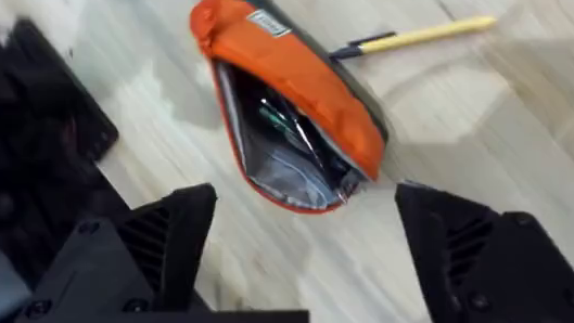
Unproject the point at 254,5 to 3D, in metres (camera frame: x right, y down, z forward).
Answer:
(-0.031, -0.147, 0.379)

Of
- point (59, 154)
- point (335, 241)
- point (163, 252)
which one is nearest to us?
point (163, 252)

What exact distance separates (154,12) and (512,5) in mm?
364

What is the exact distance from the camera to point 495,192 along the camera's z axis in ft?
1.167

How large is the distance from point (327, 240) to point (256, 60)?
221mm

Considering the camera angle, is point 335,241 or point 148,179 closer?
point 335,241

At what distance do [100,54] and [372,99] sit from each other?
34.7 cm

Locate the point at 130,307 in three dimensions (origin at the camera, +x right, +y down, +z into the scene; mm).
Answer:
(-50, 47, 129)

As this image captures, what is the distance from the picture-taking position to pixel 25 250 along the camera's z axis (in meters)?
2.184

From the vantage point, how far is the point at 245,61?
0.317m

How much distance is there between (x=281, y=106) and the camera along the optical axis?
1.260ft

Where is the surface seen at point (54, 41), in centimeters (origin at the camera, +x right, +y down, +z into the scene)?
(-30.2, -15.7, 53.1)

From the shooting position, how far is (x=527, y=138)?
1.096ft

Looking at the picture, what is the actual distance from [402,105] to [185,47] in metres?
0.250

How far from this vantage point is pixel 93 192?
1856mm

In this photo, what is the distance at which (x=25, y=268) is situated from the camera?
7.046 ft

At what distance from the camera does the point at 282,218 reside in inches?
18.02

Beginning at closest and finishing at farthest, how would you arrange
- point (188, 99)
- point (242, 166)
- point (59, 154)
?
point (242, 166) < point (188, 99) < point (59, 154)

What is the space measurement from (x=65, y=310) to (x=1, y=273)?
2400mm

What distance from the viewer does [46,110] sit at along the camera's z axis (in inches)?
19.92

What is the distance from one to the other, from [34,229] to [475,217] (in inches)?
95.14

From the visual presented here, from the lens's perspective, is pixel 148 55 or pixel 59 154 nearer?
pixel 148 55

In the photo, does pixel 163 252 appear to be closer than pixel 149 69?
Yes
